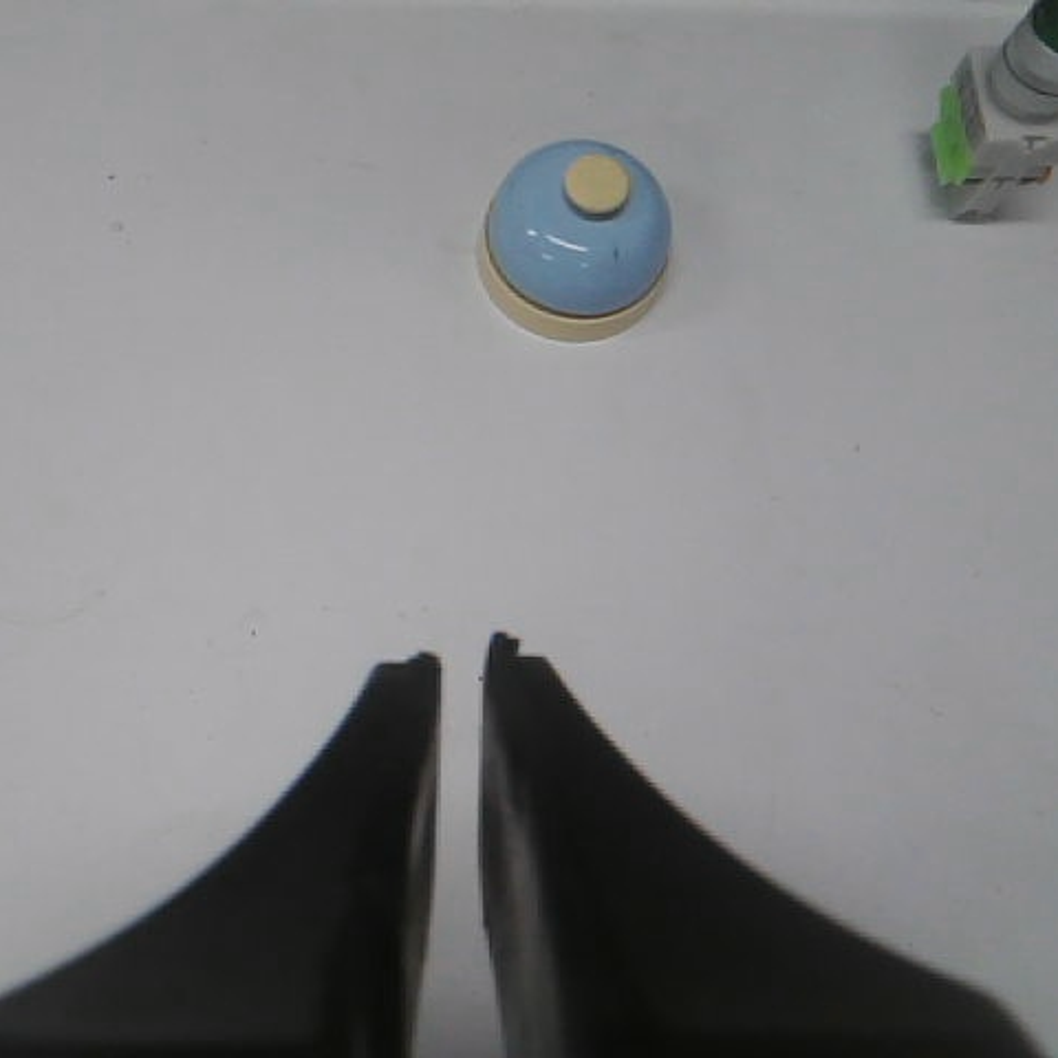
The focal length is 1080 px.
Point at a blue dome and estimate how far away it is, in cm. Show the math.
Location: (574, 263)
Edges: (488, 228), (668, 228)
Span in pixels = 668 − 488 = 180 px
Actual span ≈ 5.7 cm
Depth = focal length × actual span / span in pixels = 1080 × 5.7 / 180 = 34.2 cm
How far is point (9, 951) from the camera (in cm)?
28.4
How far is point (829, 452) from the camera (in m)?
0.350
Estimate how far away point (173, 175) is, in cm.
36.9
